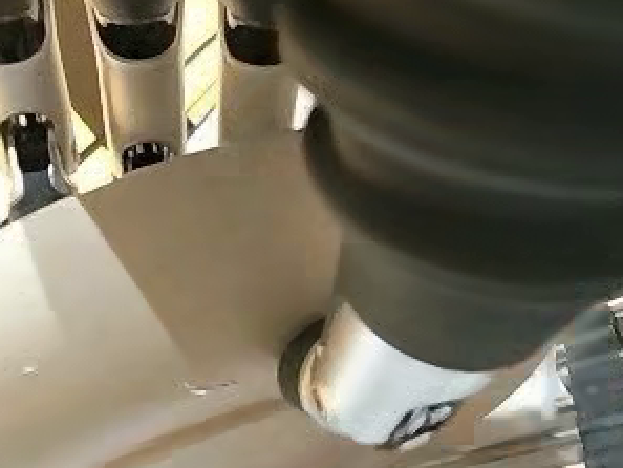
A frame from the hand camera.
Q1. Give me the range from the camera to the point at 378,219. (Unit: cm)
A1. 6.7

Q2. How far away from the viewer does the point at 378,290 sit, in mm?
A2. 77

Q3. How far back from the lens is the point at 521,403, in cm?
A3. 13.6

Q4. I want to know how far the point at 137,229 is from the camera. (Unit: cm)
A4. 10.5

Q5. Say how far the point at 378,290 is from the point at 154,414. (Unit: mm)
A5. 62

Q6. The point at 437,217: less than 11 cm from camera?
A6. Yes

